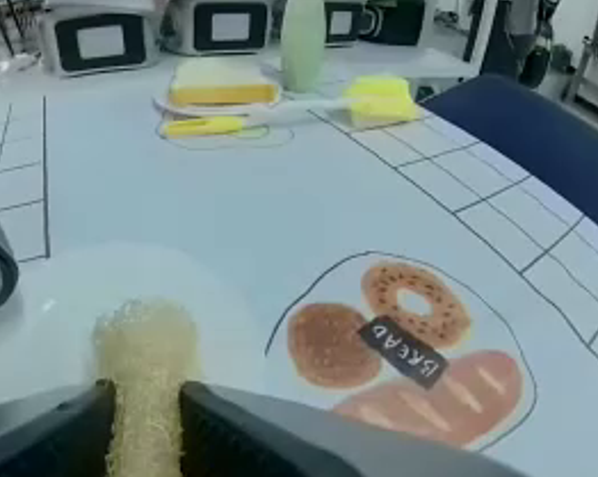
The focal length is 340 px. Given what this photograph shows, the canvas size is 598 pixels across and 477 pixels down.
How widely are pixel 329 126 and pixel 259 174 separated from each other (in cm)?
12.8

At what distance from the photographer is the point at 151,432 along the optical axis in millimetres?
91

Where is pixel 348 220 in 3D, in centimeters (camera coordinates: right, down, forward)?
(3.6, -1.3, 26.8)

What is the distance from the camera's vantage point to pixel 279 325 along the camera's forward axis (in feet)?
0.622

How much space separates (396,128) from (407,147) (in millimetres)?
40

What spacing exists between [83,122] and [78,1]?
603mm

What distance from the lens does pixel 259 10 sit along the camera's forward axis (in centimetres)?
94.1

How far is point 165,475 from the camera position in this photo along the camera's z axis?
0.093 metres

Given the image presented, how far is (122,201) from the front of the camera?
0.236 meters

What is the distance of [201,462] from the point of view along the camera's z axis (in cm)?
8.9

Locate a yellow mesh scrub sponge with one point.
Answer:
[142, 364]

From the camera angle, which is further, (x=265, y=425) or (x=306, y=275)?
(x=306, y=275)

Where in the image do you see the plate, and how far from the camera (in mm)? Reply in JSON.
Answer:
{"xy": [53, 295], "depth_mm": 157}

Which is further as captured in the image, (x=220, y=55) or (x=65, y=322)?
(x=220, y=55)

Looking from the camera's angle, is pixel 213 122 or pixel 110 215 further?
pixel 213 122

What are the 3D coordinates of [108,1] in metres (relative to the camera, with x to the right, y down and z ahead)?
(-0.420, -0.603, 0.650)

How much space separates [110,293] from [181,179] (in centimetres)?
12.9

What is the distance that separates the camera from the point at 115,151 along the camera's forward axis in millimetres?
286

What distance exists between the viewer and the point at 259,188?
278 millimetres
